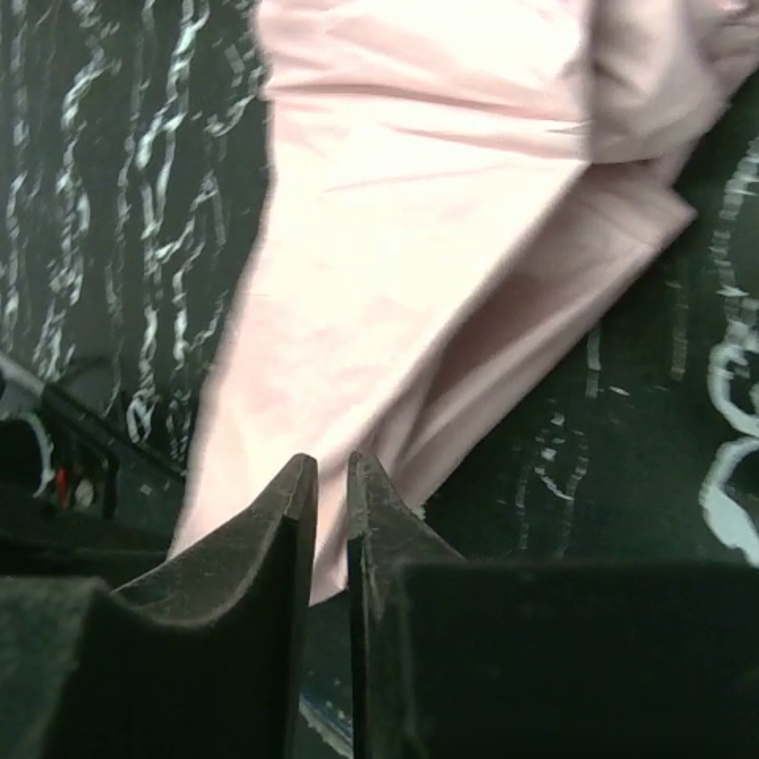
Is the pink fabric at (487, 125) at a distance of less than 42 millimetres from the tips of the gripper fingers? nope
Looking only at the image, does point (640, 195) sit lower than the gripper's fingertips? nope
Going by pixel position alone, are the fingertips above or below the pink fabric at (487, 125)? below
